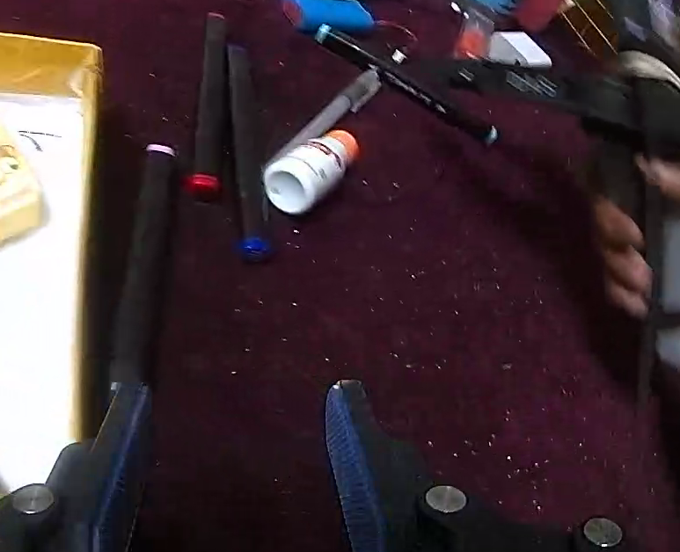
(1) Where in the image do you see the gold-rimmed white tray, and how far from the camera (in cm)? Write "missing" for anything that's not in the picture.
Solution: (90, 136), 18.9 cm
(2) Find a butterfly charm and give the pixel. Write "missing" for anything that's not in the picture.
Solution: missing
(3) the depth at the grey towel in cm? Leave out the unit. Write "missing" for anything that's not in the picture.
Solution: missing
